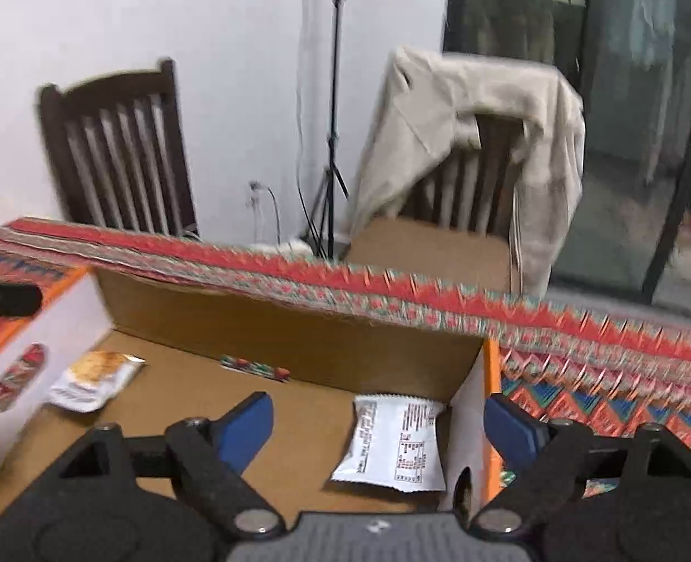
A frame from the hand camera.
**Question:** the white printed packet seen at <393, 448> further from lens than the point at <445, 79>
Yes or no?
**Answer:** No

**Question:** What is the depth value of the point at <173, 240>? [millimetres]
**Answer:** 488 mm or so.

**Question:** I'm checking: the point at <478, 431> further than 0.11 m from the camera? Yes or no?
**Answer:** Yes

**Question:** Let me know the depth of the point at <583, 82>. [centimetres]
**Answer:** Depth: 129.3 cm.

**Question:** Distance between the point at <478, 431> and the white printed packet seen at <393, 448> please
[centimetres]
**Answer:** About 5.7 cm apart.

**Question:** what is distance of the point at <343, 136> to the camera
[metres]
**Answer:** Its depth is about 1.549 m.

